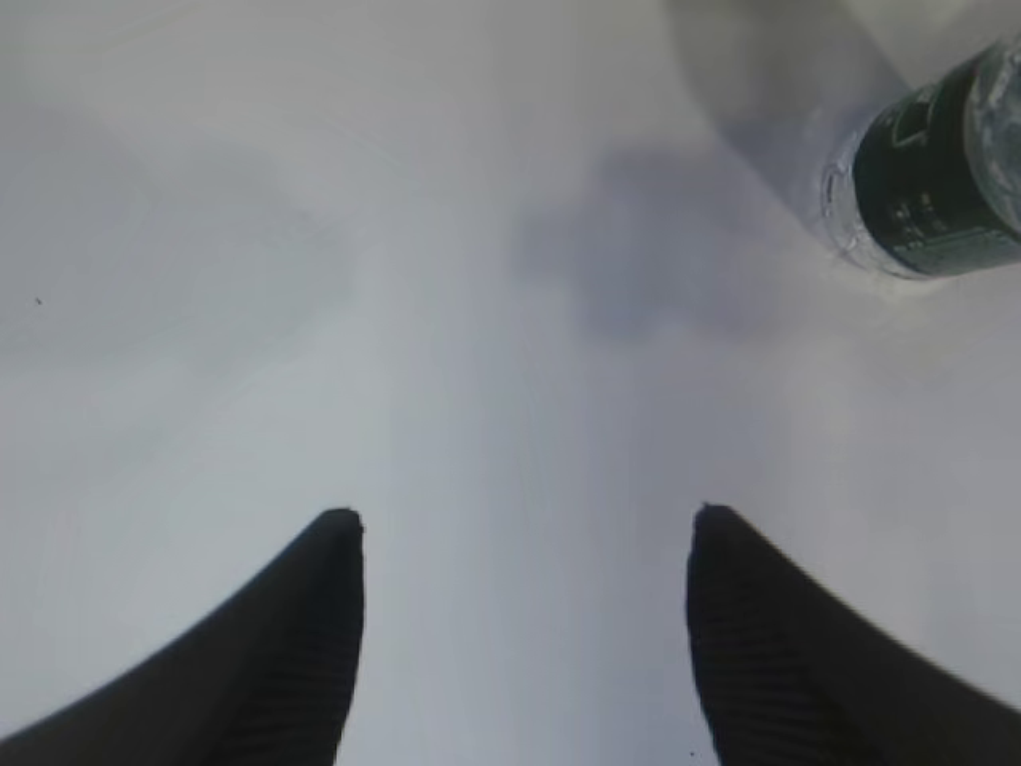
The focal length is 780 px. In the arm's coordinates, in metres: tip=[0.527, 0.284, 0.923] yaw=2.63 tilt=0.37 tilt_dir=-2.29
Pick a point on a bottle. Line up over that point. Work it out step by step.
Bottle: pixel (922, 187)
Going straight down, the gripper lands at: (485, 448)
Gap right in the image ≈ 0.115 m
Gap up in the image ≈ 0.077 m
Image right, in the arm's axes = (cos(yaw), sin(yaw)) = (cos(2.63), sin(2.63)) = (-0.872, 0.490)
Image up, in the arm's axes = (-sin(yaw), cos(yaw)) = (-0.490, -0.872)
Move = gap right × image right + gap up × image up = 0.115 × (-0.872, 0.490) + 0.077 × (-0.490, -0.872) = (-0.138, -0.011) m
New position = tip + move = (0.527, 0.284) + (-0.138, -0.011) = (0.389, 0.273) m
Length of the move = √((-0.138)² + (-0.011)²) = 0.138 m
Lined up before the move (within 0.02 m)? 0.138 ≥ 0.02, so no
